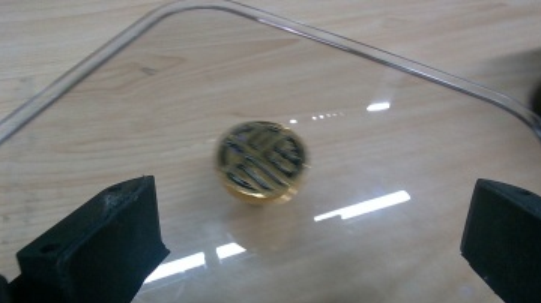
For a two-finger grasp, how wide is the round black-and-gold medallion at pixel (x=262, y=158)?
[A] 0.6 in
[B] 1.2 in
[C] 2.4 in
[D] 0.3 in
Answer:
[B] 1.2 in
what depth is the round black-and-gold medallion at pixel (x=262, y=158) at
[A] 4.5 in
[B] 2.9 in
Answer:
[A] 4.5 in
